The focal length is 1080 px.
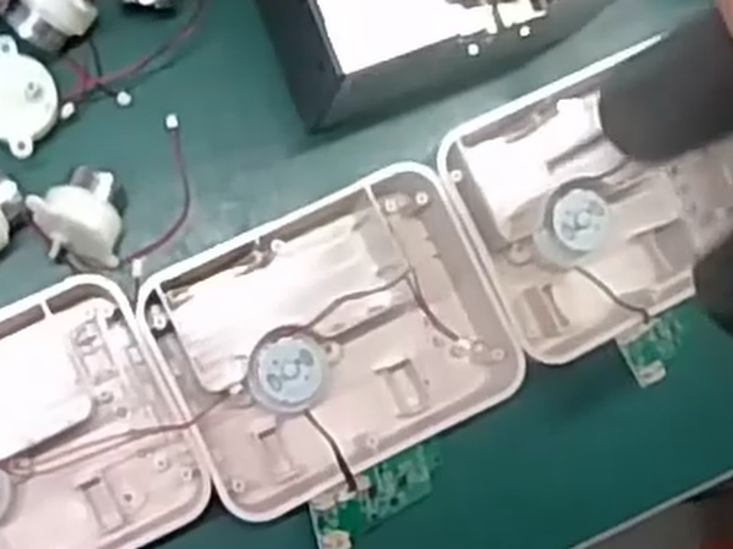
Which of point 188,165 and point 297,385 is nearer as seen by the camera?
point 297,385

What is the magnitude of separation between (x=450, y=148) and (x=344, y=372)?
9.9 centimetres

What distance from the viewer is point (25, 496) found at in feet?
1.366

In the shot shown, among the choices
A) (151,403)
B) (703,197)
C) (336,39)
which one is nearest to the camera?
(336,39)

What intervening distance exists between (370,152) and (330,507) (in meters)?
0.155

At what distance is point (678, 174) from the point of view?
18.60 inches

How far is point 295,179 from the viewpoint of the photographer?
45.7 centimetres

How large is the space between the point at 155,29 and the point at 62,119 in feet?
0.177

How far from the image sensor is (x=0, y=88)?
405 mm

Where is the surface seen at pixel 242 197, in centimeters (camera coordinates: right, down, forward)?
(-5.2, -3.2, 45.0)

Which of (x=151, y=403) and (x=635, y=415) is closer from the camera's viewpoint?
(x=151, y=403)

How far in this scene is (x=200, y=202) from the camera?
44.5 centimetres

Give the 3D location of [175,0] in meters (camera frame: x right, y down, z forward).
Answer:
(-0.078, -0.111, 0.441)

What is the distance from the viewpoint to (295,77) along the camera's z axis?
1.501 ft

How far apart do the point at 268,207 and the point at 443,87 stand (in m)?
0.088

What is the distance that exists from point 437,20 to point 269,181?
0.105 metres

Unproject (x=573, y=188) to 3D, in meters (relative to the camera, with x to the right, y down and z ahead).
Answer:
(0.080, -0.033, 0.431)

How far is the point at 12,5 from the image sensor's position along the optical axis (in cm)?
41.6

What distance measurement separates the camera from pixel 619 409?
0.501 m

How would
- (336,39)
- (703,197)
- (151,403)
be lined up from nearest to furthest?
1. (336,39)
2. (151,403)
3. (703,197)

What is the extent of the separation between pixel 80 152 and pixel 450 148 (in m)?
0.148

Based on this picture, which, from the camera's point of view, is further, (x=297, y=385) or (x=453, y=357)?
(x=453, y=357)

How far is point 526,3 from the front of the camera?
0.404 meters
